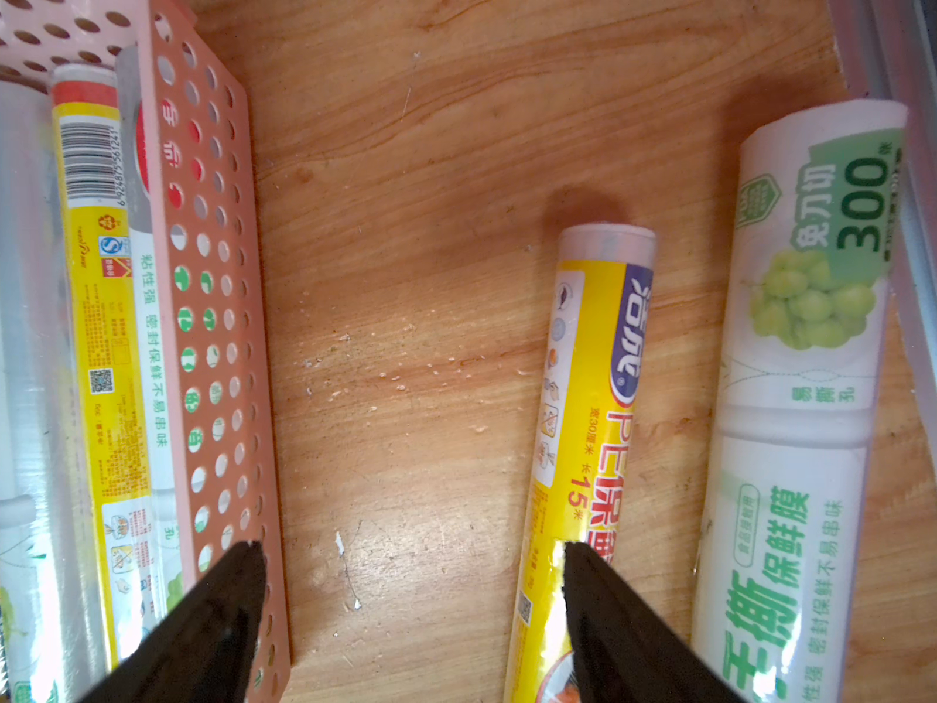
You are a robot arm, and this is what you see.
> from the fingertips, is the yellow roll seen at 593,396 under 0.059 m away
No
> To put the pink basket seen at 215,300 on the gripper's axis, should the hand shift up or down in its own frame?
Up
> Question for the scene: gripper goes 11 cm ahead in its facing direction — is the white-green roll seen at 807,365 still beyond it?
No
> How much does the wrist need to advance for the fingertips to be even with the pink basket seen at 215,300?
98 mm
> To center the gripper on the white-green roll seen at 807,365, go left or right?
Right
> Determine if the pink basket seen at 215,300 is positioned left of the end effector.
Yes
